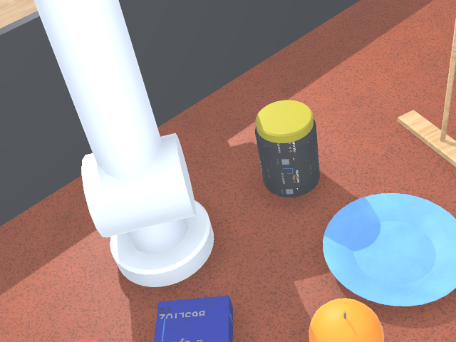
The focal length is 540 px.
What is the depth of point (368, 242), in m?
0.672
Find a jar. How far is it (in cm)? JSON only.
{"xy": [288, 148], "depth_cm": 68.4}
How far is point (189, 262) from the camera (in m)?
0.668
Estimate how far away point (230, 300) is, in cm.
62.9
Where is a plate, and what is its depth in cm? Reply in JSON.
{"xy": [393, 249], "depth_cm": 65.8}
